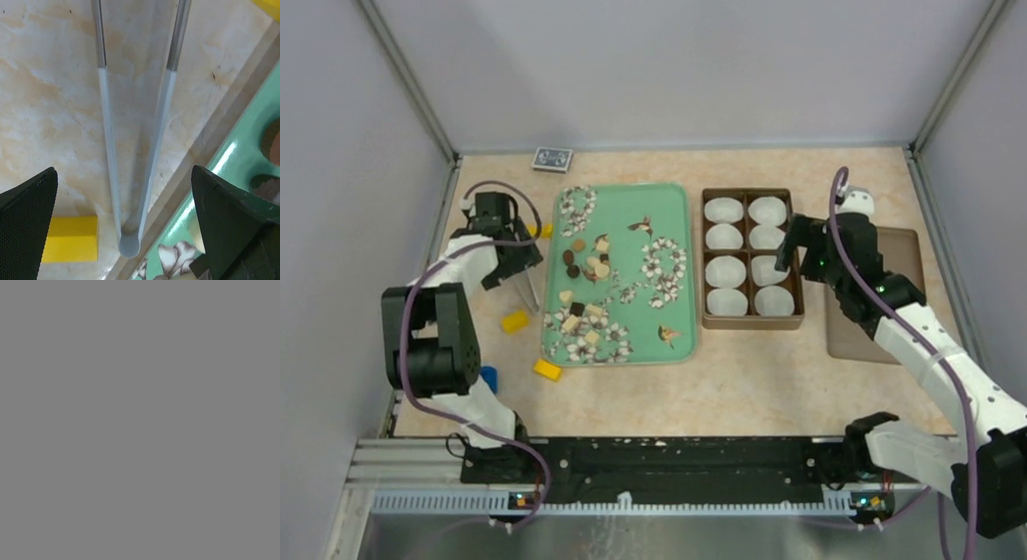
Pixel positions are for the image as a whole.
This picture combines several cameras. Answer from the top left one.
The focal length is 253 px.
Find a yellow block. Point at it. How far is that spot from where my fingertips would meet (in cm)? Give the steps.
Where the fingertips would meet: at (124, 173), depth ≈ 14.9 cm
Yellow block: at (71, 239), depth ≈ 18.8 cm
Ahead = object depth - fingertip depth = 18.8 - 14.9 = 3.9 cm
Right of the fingertips ≈ -3.9 cm
Down from the fingertips ≈ 5.5 cm
Distance = √(ahead² + right² + down²) = √(3.9² + (-3.9)² + 5.5²) = 7.8 cm
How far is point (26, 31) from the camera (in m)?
0.16
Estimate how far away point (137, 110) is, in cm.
18.3
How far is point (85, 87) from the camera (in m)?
0.18
